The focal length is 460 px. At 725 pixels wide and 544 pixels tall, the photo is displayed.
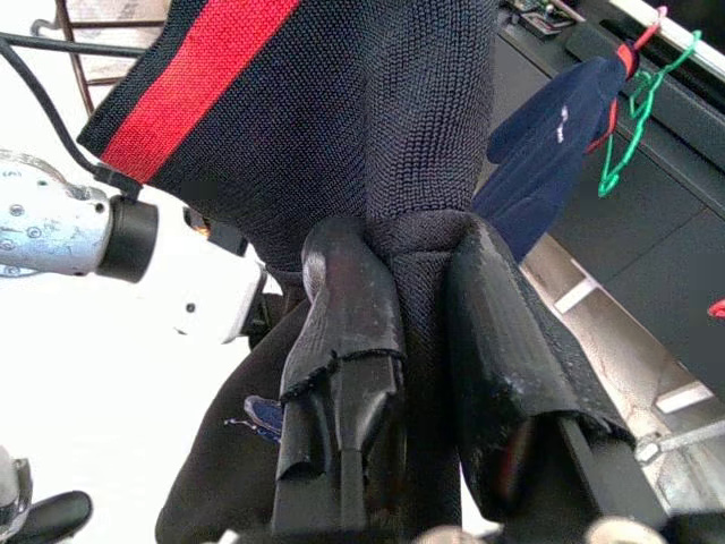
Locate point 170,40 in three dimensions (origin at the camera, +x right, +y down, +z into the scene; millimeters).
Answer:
(-41, -48, 97)

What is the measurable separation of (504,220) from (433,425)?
0.678 meters

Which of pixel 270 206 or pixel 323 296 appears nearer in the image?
pixel 323 296

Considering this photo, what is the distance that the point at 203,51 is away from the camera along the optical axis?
9.8 cm

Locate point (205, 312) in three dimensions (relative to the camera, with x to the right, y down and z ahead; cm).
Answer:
(-8.6, 2.5, 25.1)

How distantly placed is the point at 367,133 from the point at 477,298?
48 millimetres

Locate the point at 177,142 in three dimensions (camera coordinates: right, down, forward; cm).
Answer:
(-4.4, -2.9, 10.8)

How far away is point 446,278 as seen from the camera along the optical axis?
2.88 inches

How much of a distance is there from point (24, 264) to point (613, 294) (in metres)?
1.212

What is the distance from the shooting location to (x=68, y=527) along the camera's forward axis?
725mm

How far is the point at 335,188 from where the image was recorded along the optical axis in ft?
0.375

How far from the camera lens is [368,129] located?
95mm

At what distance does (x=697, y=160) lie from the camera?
975mm

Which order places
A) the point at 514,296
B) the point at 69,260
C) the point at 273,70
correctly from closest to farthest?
the point at 514,296 → the point at 273,70 → the point at 69,260

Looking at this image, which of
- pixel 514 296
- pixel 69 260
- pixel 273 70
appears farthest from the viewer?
pixel 69 260

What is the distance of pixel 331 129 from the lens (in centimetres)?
10.8

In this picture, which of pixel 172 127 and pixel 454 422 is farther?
pixel 172 127

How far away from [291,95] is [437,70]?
3.6 centimetres

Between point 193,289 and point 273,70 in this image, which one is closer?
point 273,70

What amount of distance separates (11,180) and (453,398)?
0.797ft

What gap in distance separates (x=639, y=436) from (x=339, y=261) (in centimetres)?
135.3

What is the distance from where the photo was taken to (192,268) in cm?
25.2

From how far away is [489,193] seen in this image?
721 mm
